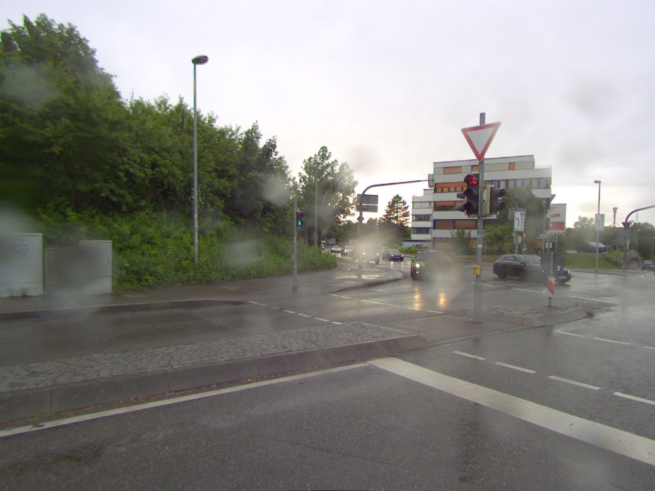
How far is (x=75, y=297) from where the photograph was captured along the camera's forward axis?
10.8 meters

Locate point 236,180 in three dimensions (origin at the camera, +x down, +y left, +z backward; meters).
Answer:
(-3.41, 4.96, -21.89)

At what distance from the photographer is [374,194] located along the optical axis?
97.8 ft

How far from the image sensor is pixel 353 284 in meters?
15.8

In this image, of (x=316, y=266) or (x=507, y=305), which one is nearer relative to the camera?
(x=507, y=305)

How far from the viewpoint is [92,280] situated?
444 inches

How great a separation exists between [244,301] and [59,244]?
507cm

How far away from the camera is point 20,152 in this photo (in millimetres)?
12709

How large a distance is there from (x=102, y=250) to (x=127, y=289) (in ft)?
4.64

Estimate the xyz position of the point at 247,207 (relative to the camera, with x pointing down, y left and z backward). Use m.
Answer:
(-2.25, 4.96, -24.96)

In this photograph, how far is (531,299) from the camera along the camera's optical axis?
10375 millimetres

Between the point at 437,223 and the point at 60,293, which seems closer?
the point at 60,293

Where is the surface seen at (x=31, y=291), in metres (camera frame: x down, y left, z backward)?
(1.13, 7.64, -10.40)

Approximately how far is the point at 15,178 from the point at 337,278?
38.6 feet

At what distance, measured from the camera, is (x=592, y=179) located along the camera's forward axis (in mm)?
36639

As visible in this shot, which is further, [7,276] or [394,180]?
[394,180]

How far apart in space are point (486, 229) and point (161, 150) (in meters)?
52.2

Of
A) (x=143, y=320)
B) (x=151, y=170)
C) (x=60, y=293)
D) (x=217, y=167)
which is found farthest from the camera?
(x=217, y=167)

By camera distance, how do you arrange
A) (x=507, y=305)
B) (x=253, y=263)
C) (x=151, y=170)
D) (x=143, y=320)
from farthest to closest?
(x=253, y=263) > (x=151, y=170) > (x=143, y=320) > (x=507, y=305)

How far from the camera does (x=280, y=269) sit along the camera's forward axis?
1987 cm

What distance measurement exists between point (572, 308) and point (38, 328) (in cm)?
1348

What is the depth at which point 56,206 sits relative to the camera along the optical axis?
1346 centimetres

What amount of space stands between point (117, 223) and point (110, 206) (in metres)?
2.51
